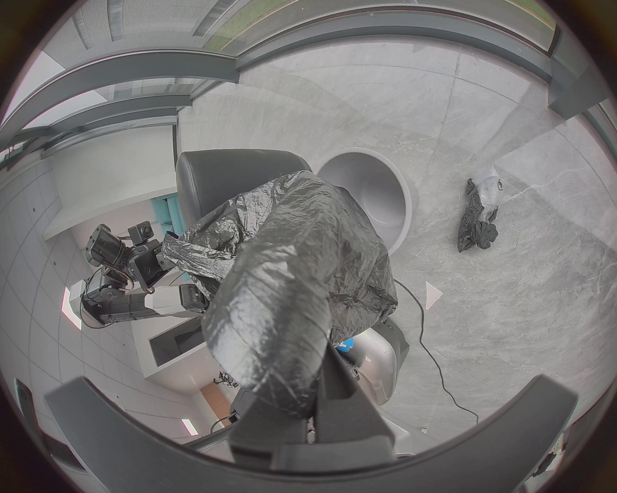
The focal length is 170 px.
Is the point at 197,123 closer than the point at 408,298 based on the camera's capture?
No

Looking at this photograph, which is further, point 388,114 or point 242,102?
point 242,102

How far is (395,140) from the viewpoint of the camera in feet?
1.255

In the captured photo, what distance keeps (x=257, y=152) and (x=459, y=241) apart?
62.6 cm

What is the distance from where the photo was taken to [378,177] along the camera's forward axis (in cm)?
44.7

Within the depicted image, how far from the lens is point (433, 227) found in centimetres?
40.3

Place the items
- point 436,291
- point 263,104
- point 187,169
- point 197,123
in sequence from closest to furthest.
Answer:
point 187,169 → point 436,291 → point 263,104 → point 197,123

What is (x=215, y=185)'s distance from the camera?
1.209ft

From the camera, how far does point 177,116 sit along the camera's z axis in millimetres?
2025

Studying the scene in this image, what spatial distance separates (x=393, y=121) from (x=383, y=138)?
5.9cm

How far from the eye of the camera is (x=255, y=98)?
2.284 ft

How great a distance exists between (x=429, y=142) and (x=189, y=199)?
634mm

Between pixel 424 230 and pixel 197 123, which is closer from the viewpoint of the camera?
pixel 424 230

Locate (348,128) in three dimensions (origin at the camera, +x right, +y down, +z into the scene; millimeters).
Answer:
(132, -382, 462)

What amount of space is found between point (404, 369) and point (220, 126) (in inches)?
76.62

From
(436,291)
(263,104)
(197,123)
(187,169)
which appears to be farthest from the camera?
(197,123)

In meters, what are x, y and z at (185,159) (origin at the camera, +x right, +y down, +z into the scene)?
(-0.322, -0.229, 0.343)

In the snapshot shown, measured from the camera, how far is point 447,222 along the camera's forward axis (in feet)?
1.212

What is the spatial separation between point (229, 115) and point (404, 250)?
1336 millimetres

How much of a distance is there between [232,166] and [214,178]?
0.066m

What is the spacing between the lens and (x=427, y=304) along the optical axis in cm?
46.8

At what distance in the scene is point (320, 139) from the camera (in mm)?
547

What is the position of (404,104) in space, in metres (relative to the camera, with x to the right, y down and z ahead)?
(0.261, -0.384, 0.322)
